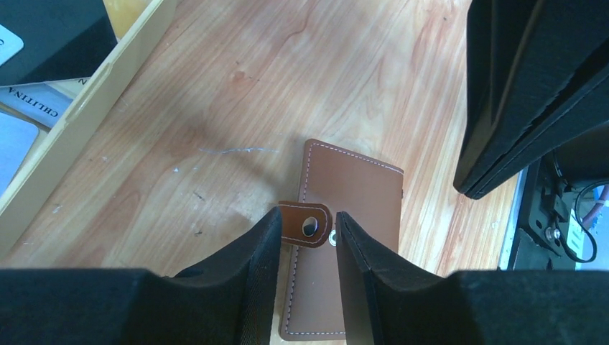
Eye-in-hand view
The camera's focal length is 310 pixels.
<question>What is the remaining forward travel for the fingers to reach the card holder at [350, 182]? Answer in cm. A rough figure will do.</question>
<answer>3 cm.</answer>
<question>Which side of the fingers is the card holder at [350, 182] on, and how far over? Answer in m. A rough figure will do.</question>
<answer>0.02 m to the right.</answer>
